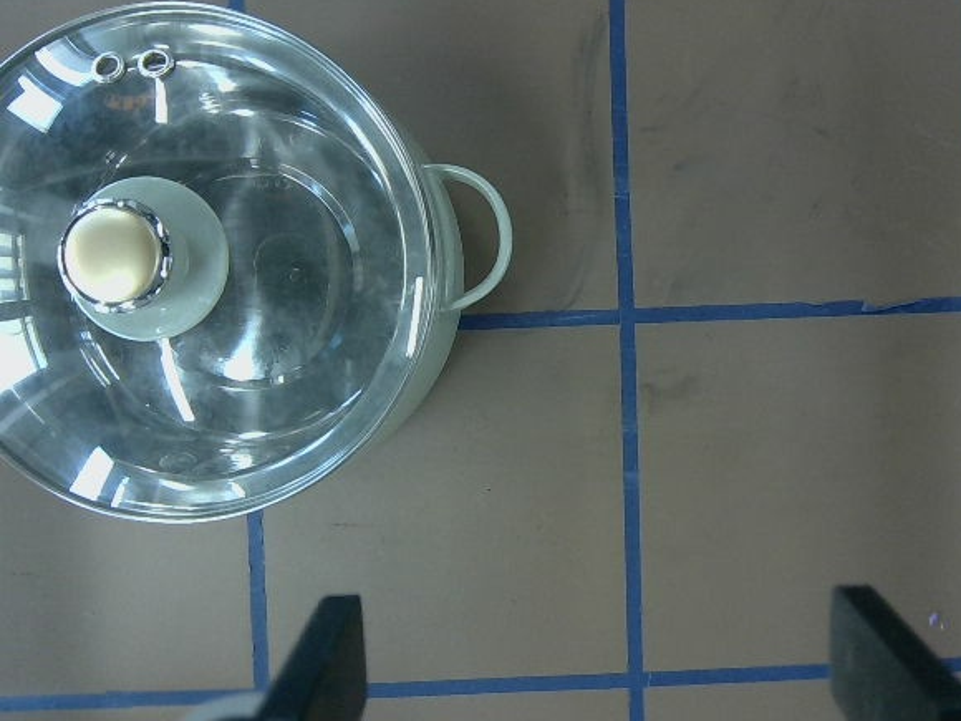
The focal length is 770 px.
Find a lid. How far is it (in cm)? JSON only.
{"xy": [300, 307], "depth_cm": 44.7}
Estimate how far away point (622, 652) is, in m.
0.50
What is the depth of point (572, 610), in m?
0.50
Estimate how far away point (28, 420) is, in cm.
36.7
